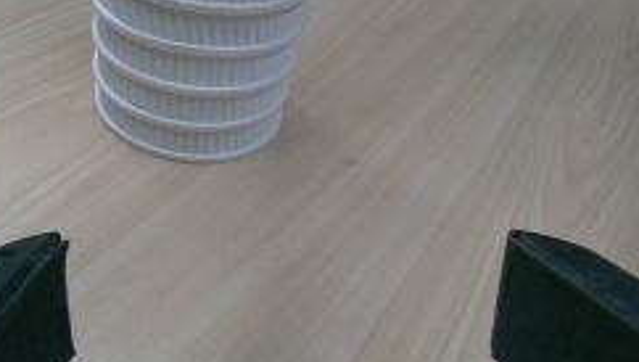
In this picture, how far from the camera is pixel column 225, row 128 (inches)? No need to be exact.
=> ~8 in
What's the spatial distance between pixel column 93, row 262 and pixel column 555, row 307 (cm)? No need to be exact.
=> ~14 cm
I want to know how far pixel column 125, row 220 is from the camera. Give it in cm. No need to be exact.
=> ~19 cm
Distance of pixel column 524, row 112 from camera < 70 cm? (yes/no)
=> yes
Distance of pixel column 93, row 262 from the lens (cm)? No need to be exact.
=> ~17 cm
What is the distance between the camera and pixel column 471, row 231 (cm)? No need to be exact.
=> ~23 cm
